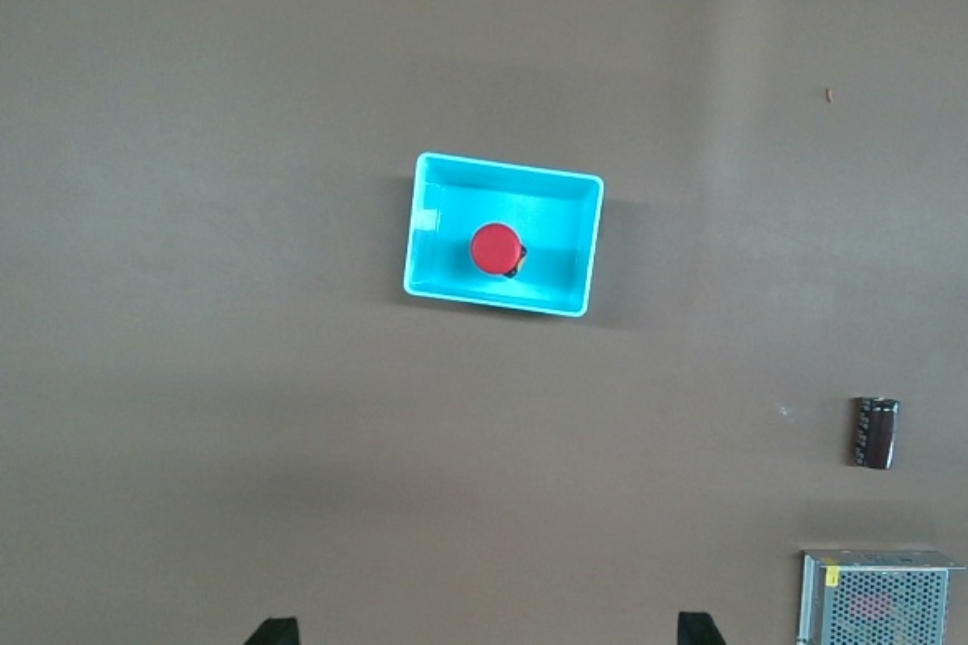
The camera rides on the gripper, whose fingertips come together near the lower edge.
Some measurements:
How far is the red button at (497, 253) beyond where the jaws currently end, along the gripper axis, in cm?
Answer:
33.4
How far is the red button at (497, 253) from the tool's pointing line, up or down, in the wrist camera image, in cm?
Answer:
up by 13.6
